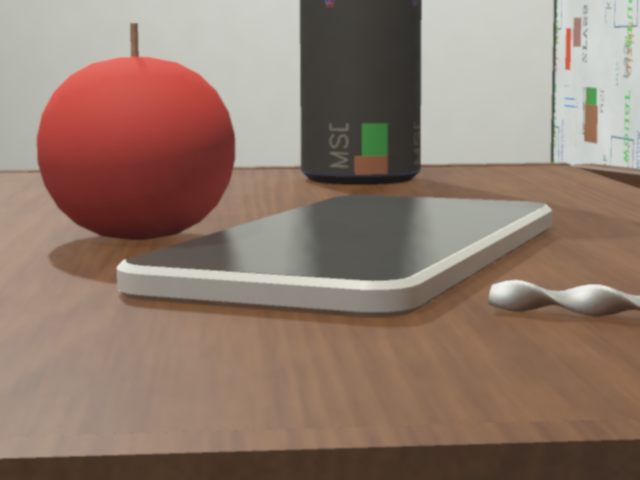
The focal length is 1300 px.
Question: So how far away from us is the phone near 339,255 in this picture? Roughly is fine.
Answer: 0.32 m

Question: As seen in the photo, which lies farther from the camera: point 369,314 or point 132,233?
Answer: Point 132,233

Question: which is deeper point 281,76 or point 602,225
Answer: Point 281,76

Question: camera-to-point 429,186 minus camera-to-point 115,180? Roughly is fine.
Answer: 0.17 m

